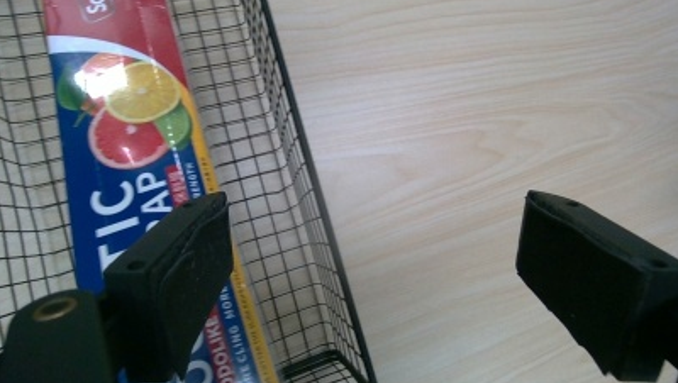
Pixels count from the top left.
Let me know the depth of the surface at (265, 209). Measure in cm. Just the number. 23.8
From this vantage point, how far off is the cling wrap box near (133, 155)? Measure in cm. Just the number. 13.3
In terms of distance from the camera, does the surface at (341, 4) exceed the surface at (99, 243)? Yes.
